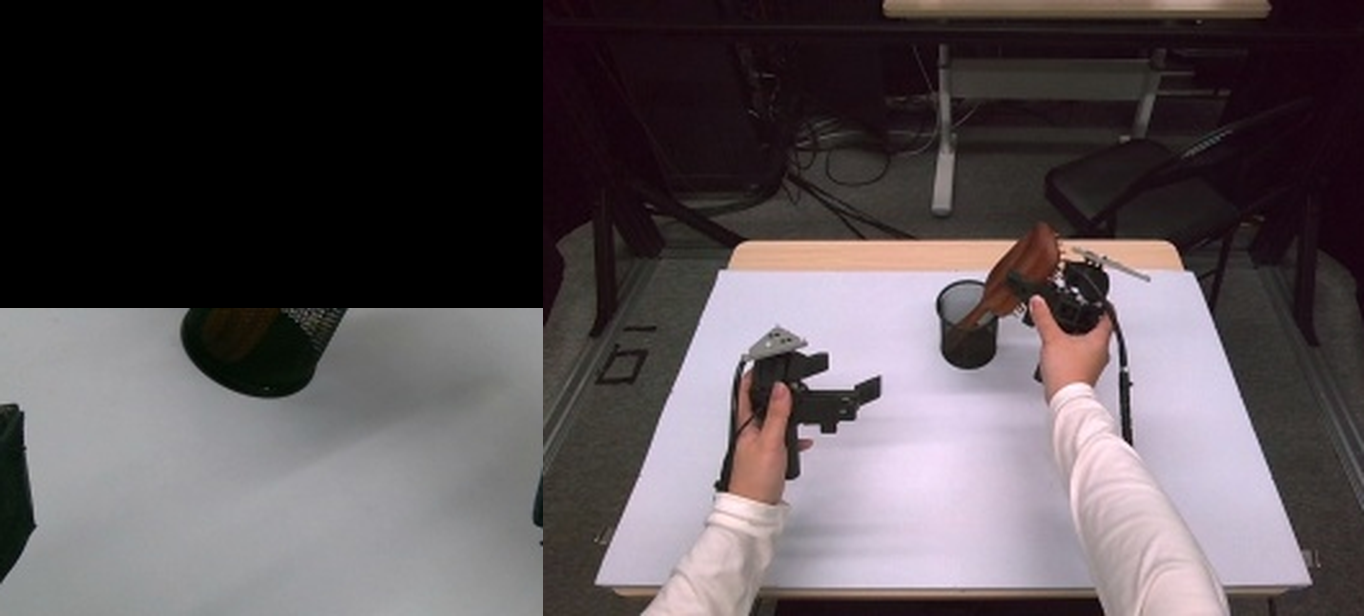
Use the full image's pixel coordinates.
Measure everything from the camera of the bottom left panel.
What's the distance from my viewpoint to pixel [104, 468]? Answer in a sentence.
By my estimate, pixel [104, 468] is 22.6 cm from the camera.
What's the distance from my viewpoint to pixel [380, 338]? Answer in a sentence.
By my estimate, pixel [380, 338] is 36.4 cm from the camera.
What's the distance from my viewpoint to pixel [82, 513]? Answer in a sentence.
By my estimate, pixel [82, 513] is 21.0 cm from the camera.
What's the distance from my viewpoint to pixel [126, 400]? Answer in a sentence.
By my estimate, pixel [126, 400] is 25.2 cm from the camera.
